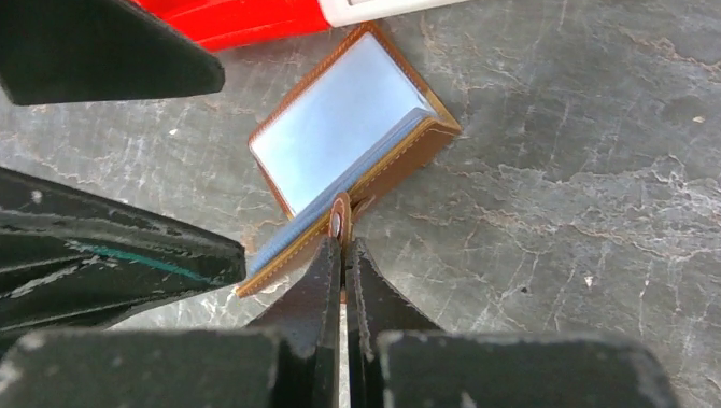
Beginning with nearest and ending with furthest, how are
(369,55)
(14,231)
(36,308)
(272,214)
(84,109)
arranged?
1. (14,231)
2. (36,308)
3. (369,55)
4. (272,214)
5. (84,109)

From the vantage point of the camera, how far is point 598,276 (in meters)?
0.192

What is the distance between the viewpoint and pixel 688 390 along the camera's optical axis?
0.175 meters

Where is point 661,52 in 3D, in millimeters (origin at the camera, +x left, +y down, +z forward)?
(-123, -62, 191)

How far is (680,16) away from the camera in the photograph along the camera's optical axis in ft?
0.619

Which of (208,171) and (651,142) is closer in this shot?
(651,142)

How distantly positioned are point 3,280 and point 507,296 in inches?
7.10

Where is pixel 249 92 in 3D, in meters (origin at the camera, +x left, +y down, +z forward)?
(0.070, -0.071, 0.290)

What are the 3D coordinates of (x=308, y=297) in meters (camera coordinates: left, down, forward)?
(0.011, 0.019, 0.095)

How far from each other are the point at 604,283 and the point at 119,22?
0.206 m

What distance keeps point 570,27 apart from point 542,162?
6.2 centimetres

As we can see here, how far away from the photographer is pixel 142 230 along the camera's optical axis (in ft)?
0.330

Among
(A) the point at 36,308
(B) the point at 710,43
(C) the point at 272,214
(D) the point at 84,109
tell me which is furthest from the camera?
(D) the point at 84,109

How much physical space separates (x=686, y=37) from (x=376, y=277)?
172mm

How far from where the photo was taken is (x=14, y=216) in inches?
3.24

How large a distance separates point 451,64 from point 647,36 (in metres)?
0.083

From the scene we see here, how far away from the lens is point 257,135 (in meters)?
0.276

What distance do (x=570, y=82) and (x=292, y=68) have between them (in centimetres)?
15.4

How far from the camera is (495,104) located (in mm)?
219

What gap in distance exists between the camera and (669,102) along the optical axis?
0.614 ft

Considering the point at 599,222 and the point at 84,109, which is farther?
the point at 84,109

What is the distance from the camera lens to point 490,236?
213 mm
